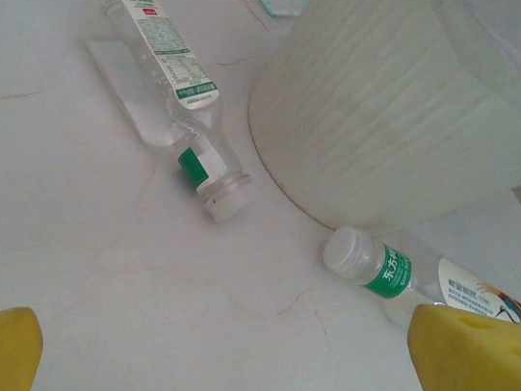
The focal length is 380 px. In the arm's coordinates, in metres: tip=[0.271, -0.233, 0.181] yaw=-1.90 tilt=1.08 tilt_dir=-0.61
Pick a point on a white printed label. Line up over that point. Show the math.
White printed label: at (195, 90)
Where the gripper would land: (94, 381)
Gap right in the picture ≈ 0.030 m
Gap up in the picture ≈ 0.193 m
Picture right, in the arm's axes = (cos(yaw), sin(yaw)) = (cos(-1.90), sin(-1.90)) = (-0.323, -0.946)
Picture up, in the arm's axes = (-sin(yaw), cos(yaw)) = (0.946, -0.323)
Move = gap right × picture right + gap up × picture up = 0.030 × (-0.323, -0.946) + 0.193 × (0.946, -0.323) = (0.173, -0.091) m
Target = tip + move = (0.271, -0.233) + (0.173, -0.091) = (0.444, -0.324) m
Length of the move = √(0.173² + (-0.091)²) = 0.195 m
Lined up before the move (within 0.02 m)? 0.195 ≥ 0.02, so no
